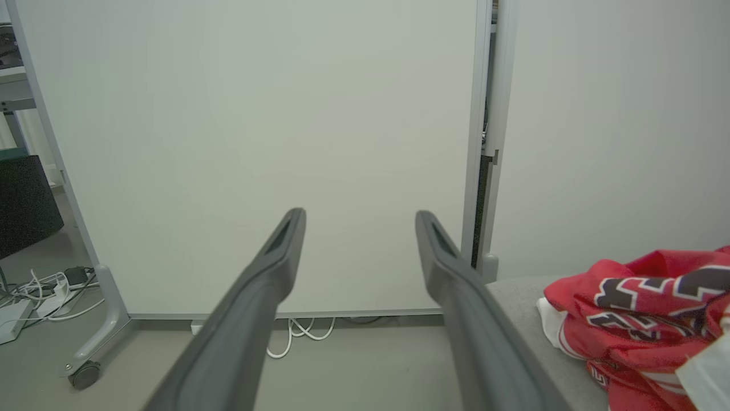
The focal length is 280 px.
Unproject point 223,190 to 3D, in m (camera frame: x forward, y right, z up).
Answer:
(0.664, -0.332, 0.029)

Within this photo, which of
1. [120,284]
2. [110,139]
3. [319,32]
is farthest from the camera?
[120,284]

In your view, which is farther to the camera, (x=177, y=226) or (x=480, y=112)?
(x=177, y=226)

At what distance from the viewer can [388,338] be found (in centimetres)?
77.9

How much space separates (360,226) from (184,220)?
0.442 m

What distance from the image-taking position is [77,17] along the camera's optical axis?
0.543 m

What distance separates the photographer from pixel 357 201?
0.666m

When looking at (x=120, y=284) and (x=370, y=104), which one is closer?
(x=370, y=104)

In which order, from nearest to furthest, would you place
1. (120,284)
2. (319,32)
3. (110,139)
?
(319,32) < (110,139) < (120,284)

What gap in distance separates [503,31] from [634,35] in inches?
10.18

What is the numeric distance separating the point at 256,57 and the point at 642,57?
0.782 m

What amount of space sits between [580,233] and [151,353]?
1.183 m

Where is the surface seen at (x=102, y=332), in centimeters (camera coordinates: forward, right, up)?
(72.7, -70.9, -35.4)

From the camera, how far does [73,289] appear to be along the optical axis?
3.334 ft

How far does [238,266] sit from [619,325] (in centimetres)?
74.7

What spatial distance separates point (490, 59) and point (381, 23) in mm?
236

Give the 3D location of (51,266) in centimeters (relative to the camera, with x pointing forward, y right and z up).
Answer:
(130.6, -154.4, -31.7)

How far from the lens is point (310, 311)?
778 millimetres

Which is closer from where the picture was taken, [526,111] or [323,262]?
[526,111]

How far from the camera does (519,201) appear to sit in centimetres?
65.4

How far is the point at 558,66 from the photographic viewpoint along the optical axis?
54.7cm

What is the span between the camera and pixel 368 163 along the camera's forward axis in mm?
635

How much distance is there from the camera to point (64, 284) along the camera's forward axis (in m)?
1.002
